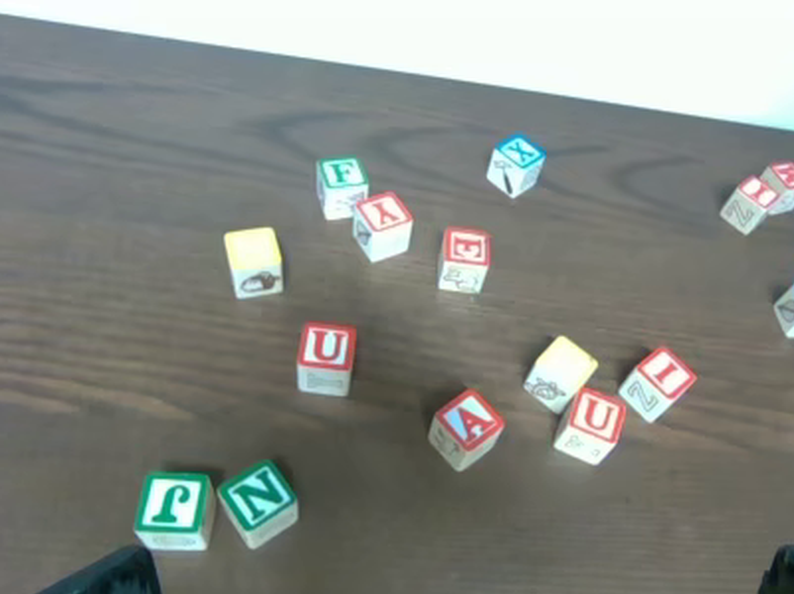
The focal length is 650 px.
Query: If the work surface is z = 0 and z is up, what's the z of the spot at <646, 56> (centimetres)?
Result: Roughly 5 cm.
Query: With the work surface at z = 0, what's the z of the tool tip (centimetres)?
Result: Roughly 25 cm.
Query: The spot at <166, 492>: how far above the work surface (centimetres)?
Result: Roughly 3 cm.
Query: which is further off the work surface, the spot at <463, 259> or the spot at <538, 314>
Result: The spot at <463, 259>.
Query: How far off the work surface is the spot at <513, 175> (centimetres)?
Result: Roughly 2 cm.
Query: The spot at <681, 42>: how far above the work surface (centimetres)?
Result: Roughly 7 cm.
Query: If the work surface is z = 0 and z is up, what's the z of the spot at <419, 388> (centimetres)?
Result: Roughly 0 cm.
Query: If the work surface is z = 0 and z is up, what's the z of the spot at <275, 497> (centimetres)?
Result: Roughly 3 cm.
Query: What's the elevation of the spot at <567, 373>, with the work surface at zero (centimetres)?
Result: Roughly 3 cm.
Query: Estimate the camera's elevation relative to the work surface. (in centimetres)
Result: Roughly 35 cm.
